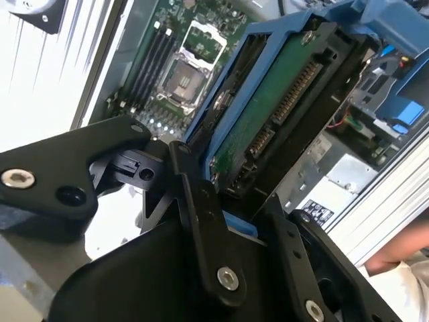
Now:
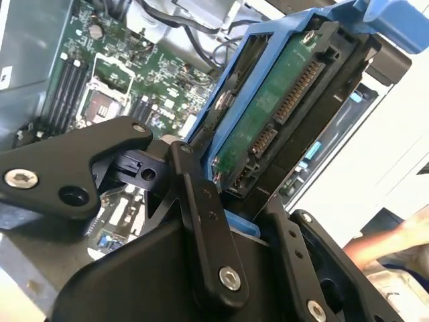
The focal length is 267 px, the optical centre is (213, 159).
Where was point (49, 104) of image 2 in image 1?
[134, 75]
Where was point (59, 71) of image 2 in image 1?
[148, 40]
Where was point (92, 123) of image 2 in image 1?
[172, 93]
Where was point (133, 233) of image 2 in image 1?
hidden
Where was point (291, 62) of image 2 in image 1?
moved
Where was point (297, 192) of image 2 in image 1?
[390, 160]
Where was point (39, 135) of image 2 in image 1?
[122, 104]
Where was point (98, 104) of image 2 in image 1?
[181, 75]
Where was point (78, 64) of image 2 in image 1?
[169, 33]
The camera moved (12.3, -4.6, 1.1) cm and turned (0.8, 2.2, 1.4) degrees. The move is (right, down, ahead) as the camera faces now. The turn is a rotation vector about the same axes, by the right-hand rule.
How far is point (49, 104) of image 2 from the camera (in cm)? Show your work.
Match in image 1: (134, 75)
Lens distortion: small
Corrected for the turn = (134, 75) rotated by (-0.8, -2.2, -1.4) degrees = (121, 80)
Disparity in x = 121 - 49 = 72 px
Pixels from centre = 121 - 213 = -92 px
Depth = (focal length * move right - pixels from centre * move ahead) / disparity = (267 * 12.3 - (-92) * 1.1) / 72 = (3284.1 - (-101.2)) / 72 = 3385.3 / 72 = 47.0 cm
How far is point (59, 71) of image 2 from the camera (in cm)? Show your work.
Match in image 1: (148, 40)
Lens distortion: small
Corrected for the turn = (148, 40) rotated by (-0.8, -2.2, -1.4) degrees = (135, 45)
Disparity in x = 135 - 59 = 76 px
Pixels from centre = 135 - 213 = -78 px
Depth = (focal length * move right - pixels from centre * move ahead) / disparity = (267 * 12.3 - (-78) * 1.1) / 76 = (3284.1 - (-85.8)) / 76 = 3369.9 / 76 = 44.3 cm
